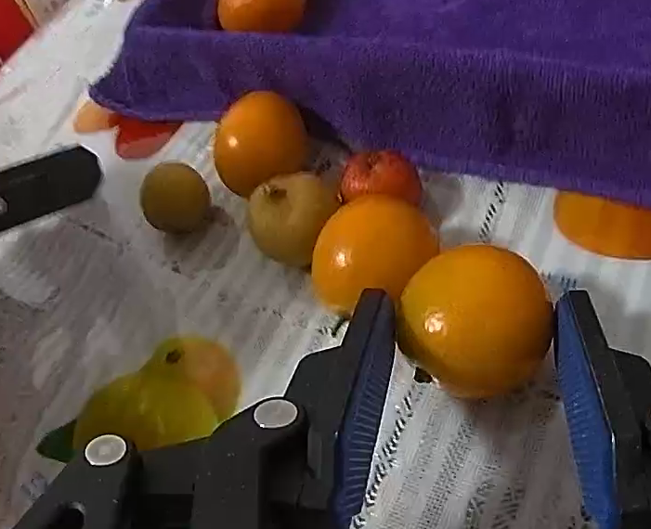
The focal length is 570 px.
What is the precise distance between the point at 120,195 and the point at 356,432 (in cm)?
17.7

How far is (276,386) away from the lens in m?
0.155

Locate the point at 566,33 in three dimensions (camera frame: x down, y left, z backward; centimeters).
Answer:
(-8.2, -8.5, -17.9)

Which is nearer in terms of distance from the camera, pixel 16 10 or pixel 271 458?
pixel 271 458

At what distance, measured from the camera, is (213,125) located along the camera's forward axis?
0.768 feet

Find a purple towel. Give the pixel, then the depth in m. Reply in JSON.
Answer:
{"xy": [583, 12], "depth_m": 0.183}

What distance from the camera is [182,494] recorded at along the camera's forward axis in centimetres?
7.7

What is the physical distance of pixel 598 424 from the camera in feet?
0.250

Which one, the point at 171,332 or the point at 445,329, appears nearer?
the point at 445,329

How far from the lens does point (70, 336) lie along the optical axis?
0.639ft

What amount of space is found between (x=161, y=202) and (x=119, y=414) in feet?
0.232

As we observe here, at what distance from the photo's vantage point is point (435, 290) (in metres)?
0.115

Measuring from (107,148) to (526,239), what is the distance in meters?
0.196

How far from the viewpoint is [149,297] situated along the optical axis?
19.1 cm

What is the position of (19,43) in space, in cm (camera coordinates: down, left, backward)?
(-28.7, 47.1, -71.1)

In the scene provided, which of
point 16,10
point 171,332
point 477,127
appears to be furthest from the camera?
point 16,10

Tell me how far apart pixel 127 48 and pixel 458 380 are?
0.211 metres

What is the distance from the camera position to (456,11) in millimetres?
208
